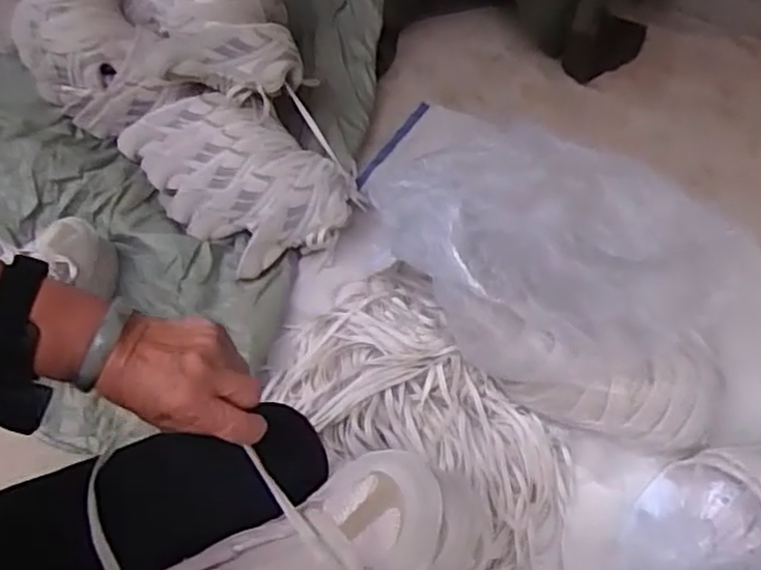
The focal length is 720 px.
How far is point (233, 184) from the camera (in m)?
1.001
